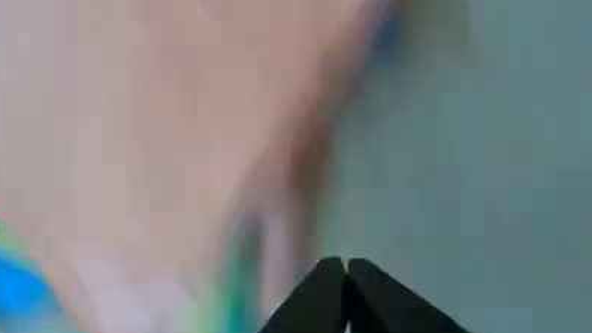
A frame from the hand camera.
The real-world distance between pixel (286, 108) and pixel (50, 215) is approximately 15.2 cm.
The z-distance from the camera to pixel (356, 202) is 19.1 cm.
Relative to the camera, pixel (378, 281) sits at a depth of 9.1 cm.
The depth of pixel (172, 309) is 22.1 cm.
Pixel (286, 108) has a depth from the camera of 19.6 cm.
